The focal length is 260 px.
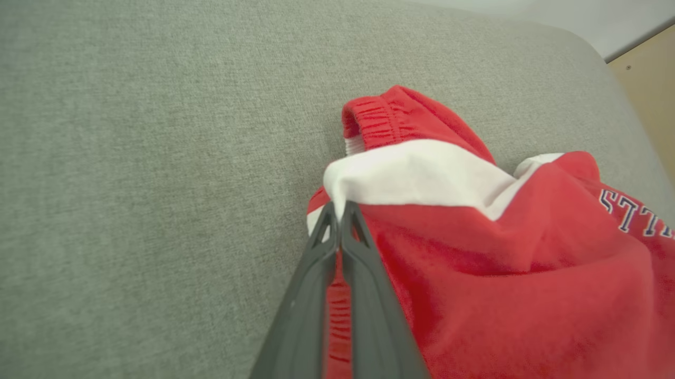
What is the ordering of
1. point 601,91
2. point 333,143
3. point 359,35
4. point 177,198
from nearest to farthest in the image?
point 177,198, point 333,143, point 359,35, point 601,91

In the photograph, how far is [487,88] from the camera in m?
0.21

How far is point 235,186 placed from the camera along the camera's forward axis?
0.381ft

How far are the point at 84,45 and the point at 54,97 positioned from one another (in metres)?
0.03

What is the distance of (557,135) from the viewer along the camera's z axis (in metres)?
0.22

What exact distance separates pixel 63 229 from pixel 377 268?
0.376 ft

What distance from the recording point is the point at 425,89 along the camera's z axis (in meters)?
0.18

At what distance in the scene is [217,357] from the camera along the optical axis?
94mm

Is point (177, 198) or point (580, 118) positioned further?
point (580, 118)

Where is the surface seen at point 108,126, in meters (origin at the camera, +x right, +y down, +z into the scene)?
(-0.098, -0.024, 0.109)

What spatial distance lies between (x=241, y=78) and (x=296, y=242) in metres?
0.09

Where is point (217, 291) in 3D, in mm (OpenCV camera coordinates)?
(-46, 43, 101)

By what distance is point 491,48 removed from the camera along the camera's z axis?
0.792 feet

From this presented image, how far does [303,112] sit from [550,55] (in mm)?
319

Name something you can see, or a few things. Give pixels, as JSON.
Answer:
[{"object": "garment", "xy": [501, 252]}]

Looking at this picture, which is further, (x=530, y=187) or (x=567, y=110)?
(x=567, y=110)

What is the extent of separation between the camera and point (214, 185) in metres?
0.11

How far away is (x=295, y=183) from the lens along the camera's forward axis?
12.6 centimetres
